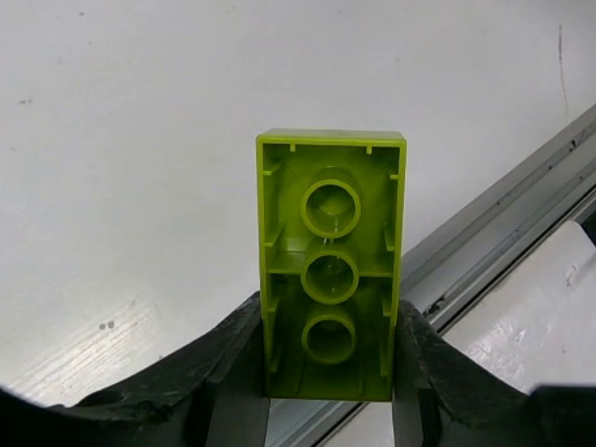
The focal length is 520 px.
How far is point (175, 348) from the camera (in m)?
0.339
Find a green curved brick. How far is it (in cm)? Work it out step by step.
Position in the image: (331, 186)
Edge pixels: (325, 398), (332, 131)
Apparent size = √((332 - 325)² + (398 - 131)²) = 267 px
Physical size ≈ 6.5 cm
Distance from the camera = focal length × physical size / apparent size = 520 × 6.5 / 267 = 12.7 cm
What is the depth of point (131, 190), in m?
0.349
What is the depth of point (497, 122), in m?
0.461
